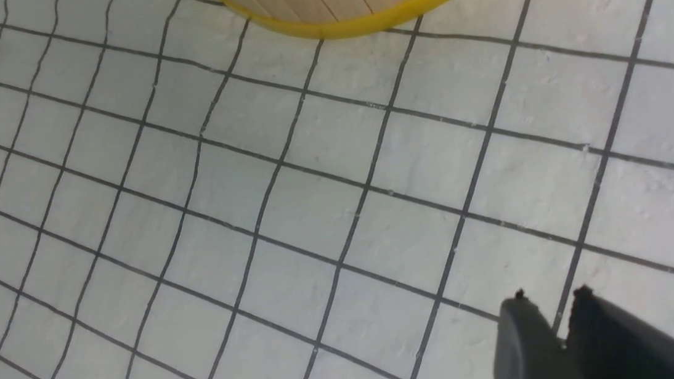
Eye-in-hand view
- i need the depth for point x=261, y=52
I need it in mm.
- 305 millimetres
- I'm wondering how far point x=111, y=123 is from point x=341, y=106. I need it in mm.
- 146 millimetres
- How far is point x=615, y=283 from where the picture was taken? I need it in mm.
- 222 millimetres
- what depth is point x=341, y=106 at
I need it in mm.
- 281 millimetres
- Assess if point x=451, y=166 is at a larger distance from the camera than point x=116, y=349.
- Nope
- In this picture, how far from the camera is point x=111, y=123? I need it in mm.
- 334 millimetres
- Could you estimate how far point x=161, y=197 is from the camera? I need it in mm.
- 310 millimetres
